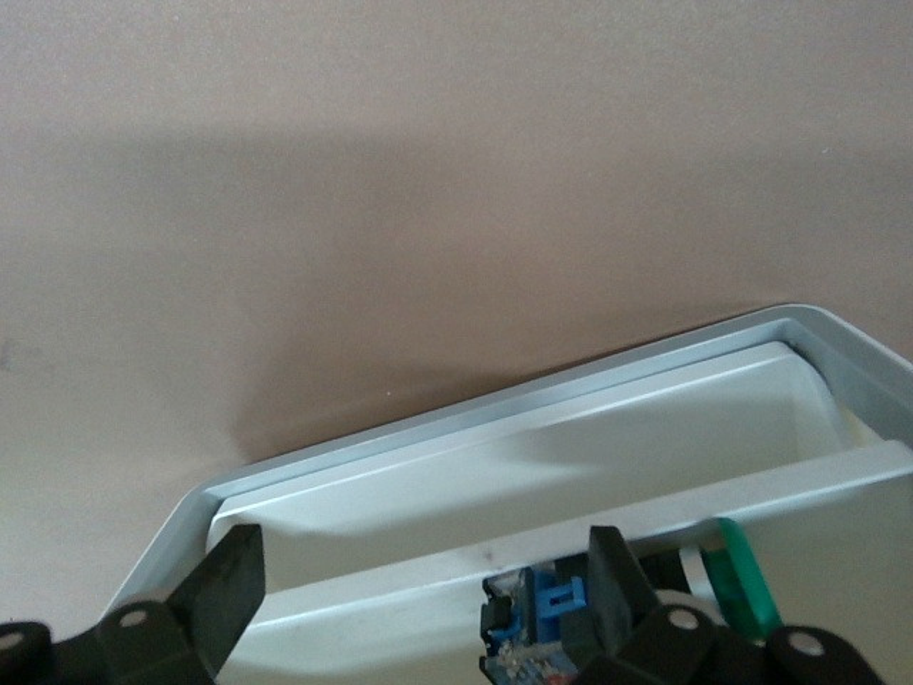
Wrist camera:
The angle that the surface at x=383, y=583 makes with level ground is 79°.
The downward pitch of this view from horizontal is 63°.
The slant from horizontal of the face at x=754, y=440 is 2°.
